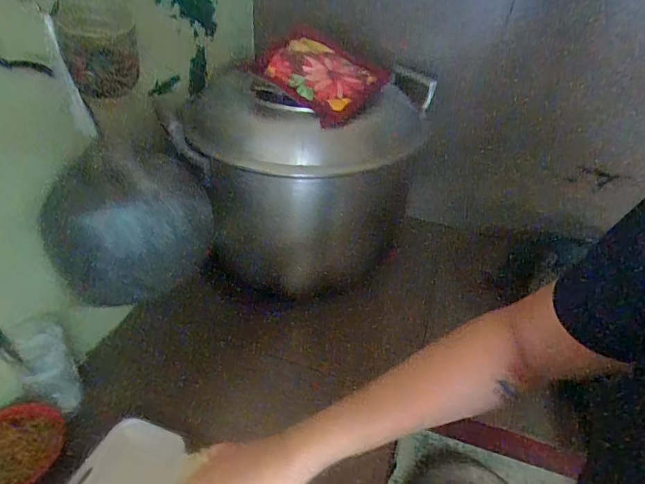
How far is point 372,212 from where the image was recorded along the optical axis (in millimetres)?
648

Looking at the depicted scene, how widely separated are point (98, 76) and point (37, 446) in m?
0.471

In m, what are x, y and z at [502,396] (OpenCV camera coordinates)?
(0.155, 0.133, 0.386)

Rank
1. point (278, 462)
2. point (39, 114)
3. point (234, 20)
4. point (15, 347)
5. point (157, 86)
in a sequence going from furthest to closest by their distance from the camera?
point (234, 20) → point (157, 86) → point (15, 347) → point (39, 114) → point (278, 462)

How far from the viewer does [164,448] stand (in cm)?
59.3

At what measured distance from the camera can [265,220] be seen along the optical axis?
0.680 m

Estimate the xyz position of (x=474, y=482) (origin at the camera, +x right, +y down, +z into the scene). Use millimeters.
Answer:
(399, 632, 1174)

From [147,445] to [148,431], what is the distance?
0.061ft

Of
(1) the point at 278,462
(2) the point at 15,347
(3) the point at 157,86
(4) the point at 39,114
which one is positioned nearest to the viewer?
(1) the point at 278,462

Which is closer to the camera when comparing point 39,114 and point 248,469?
point 248,469

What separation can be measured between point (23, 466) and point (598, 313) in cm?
65.9

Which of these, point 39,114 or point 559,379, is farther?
point 39,114

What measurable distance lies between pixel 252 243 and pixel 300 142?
175 mm

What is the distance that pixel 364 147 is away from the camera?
2.108 feet

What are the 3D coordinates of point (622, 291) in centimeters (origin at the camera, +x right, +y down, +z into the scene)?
(21.4, 3.5, 32.0)

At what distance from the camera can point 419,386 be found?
1.284 ft

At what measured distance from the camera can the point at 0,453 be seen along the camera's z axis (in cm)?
54.6

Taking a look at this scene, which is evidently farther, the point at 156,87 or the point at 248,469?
the point at 156,87

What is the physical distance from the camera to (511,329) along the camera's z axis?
38.3 cm

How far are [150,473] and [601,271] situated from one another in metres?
0.556

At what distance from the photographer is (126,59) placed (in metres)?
0.532

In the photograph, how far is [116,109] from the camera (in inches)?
21.20

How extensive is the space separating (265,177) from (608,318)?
1.425ft
